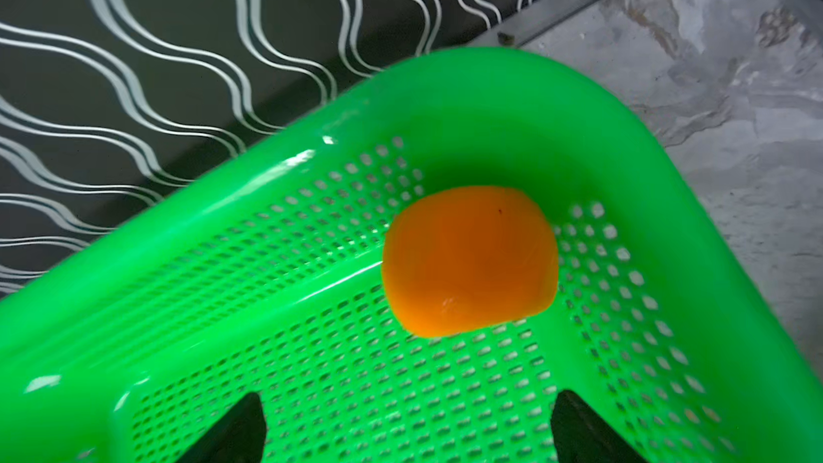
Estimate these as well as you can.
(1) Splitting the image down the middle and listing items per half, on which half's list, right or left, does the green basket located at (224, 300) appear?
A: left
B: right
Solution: A
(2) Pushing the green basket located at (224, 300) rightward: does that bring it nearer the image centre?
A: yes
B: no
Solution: A
